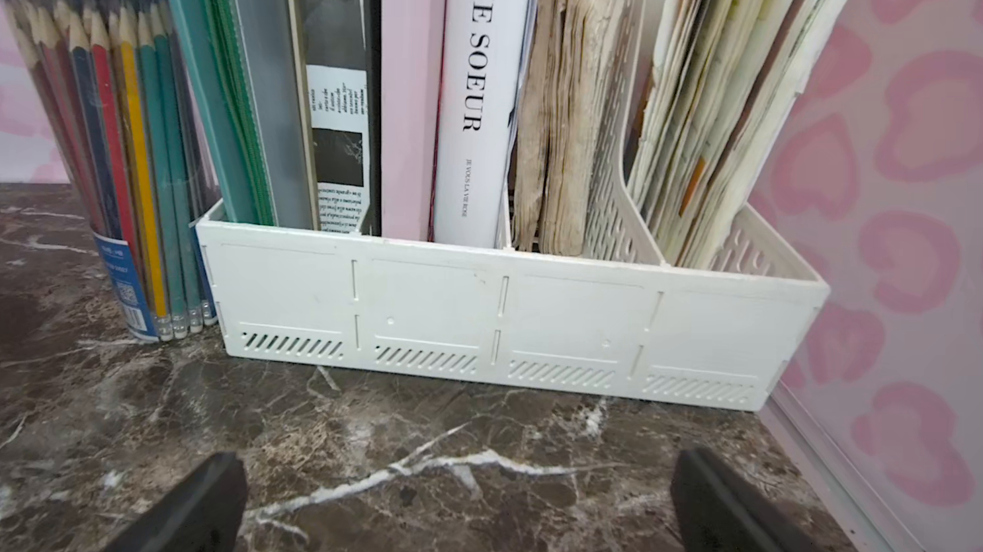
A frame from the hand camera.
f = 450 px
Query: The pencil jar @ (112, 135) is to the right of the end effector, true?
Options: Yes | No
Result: No
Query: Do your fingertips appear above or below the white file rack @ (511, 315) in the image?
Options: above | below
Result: below
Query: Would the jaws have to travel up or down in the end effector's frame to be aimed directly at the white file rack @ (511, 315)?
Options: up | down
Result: down
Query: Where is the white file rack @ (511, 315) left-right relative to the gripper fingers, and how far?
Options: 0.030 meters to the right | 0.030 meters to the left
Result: 0.030 meters to the right
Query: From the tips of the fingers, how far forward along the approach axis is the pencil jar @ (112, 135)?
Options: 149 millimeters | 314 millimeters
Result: 149 millimeters
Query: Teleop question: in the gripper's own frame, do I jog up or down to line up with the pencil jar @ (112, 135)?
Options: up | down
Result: up
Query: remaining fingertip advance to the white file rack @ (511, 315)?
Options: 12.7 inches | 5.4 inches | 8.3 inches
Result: 5.4 inches
